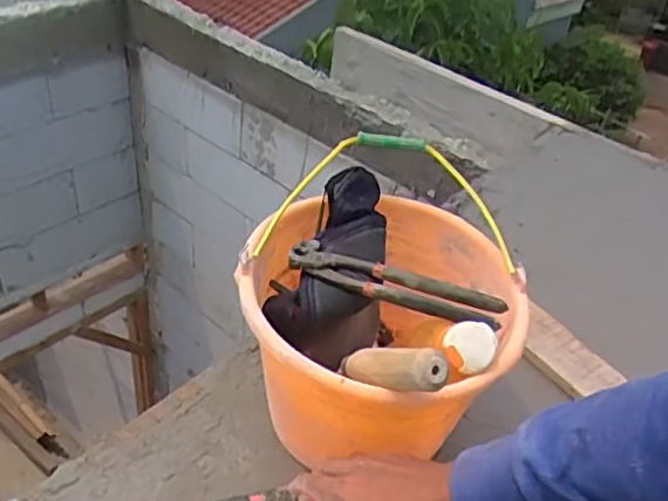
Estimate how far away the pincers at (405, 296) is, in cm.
70.3
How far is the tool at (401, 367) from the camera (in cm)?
60.0
